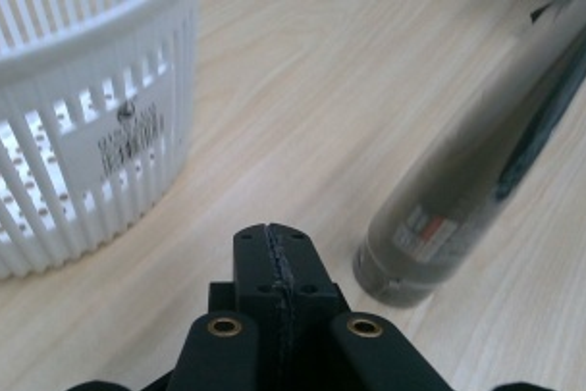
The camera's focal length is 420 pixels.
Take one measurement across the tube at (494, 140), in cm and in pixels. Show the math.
Physical span: about 2.2 cm
Opposite edges: (465, 118), (531, 168)
Span in the image = sqrt((531 - 465)^2 + (168 - 118)^2) = 83 px
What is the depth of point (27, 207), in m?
0.14
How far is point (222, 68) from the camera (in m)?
0.27
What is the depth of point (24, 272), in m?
0.17
